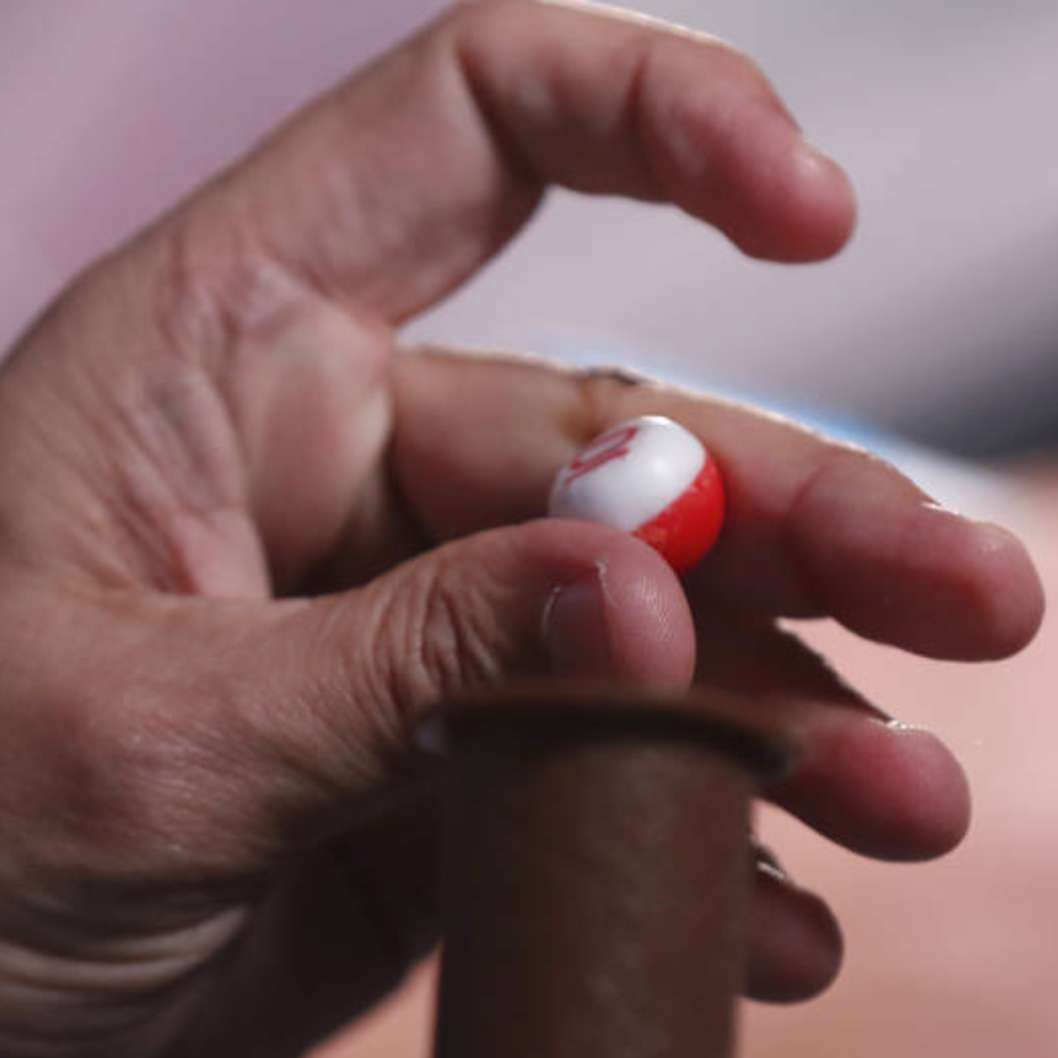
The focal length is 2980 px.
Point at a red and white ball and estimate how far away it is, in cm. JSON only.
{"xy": [646, 488], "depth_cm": 34.5}
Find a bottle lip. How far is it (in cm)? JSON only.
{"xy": [615, 717], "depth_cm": 25.5}
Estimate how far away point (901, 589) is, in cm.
35.4
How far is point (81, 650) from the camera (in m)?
0.364
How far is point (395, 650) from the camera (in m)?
0.330
